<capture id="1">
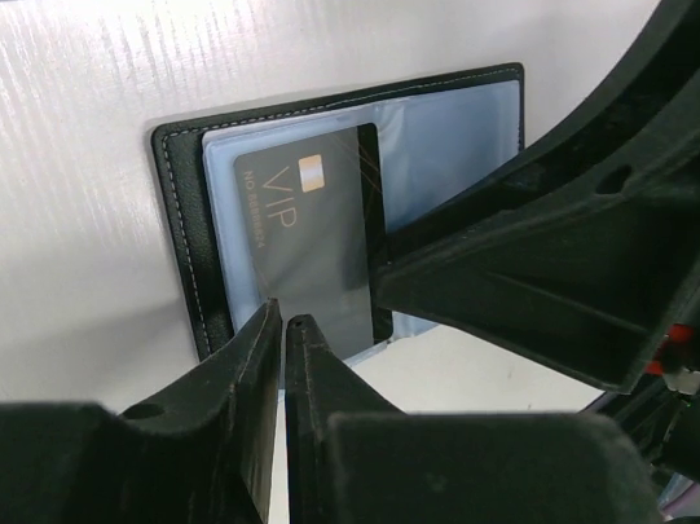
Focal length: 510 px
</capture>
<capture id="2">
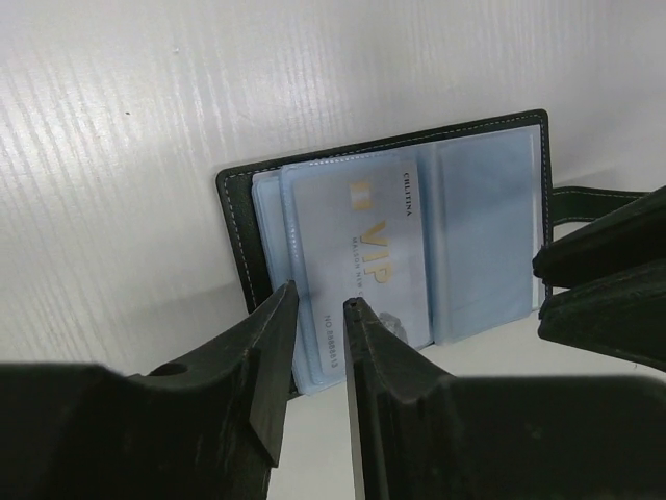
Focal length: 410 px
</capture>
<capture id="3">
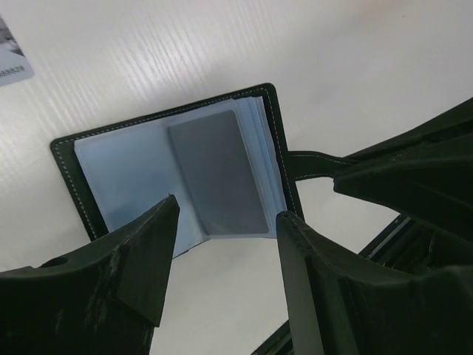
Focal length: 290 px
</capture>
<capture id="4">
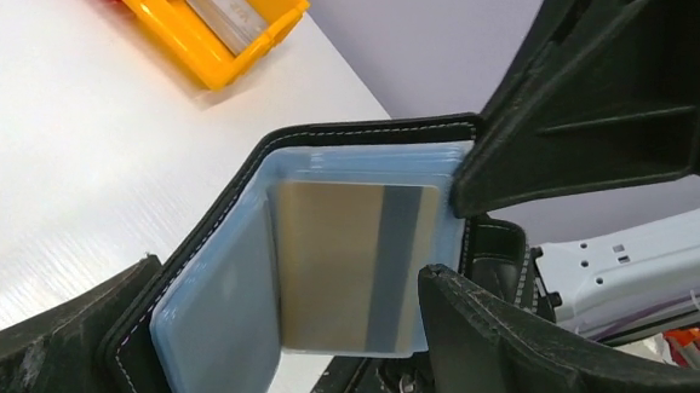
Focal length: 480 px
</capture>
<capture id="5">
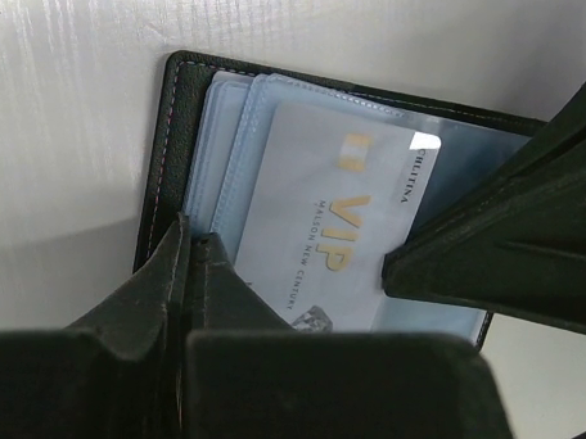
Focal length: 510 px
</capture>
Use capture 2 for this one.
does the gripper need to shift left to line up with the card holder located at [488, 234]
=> no
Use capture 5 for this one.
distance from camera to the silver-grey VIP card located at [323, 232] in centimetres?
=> ~15.9 centimeters
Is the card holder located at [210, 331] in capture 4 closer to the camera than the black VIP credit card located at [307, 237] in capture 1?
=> yes
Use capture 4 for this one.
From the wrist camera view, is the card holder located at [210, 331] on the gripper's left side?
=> yes
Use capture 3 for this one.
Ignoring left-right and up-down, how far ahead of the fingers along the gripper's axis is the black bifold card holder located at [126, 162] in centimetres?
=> ~4.5 centimeters
